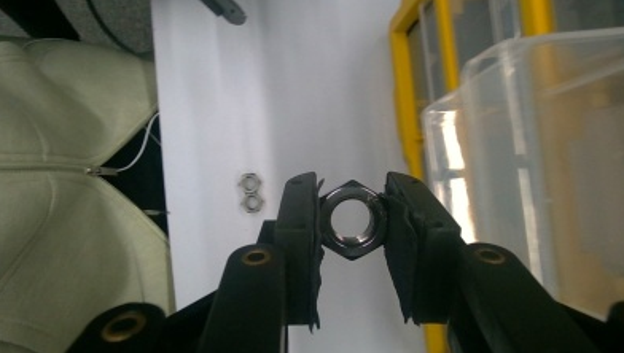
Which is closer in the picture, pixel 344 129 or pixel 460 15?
pixel 460 15

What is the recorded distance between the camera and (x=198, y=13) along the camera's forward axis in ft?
1.249

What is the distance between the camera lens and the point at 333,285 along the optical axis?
1.258ft

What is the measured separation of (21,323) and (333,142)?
1.059 ft

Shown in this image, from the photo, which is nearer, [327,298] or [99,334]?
[99,334]

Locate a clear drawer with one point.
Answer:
(557,161)

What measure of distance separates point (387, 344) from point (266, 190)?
8.68 inches

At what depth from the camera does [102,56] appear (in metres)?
0.451

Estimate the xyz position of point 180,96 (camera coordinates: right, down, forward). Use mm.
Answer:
(-141, -87, 376)

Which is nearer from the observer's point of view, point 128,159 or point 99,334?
point 99,334

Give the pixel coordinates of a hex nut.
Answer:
(351, 220)

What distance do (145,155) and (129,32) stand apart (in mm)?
762

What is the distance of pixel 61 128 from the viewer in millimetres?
346

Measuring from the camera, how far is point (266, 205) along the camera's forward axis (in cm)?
38.0

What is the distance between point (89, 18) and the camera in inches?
38.57

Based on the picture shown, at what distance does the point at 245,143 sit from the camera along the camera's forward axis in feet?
1.251

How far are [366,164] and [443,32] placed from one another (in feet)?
0.521

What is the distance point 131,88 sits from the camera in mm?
425

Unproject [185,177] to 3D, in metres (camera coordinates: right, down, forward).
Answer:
(-0.135, 0.001, 0.374)
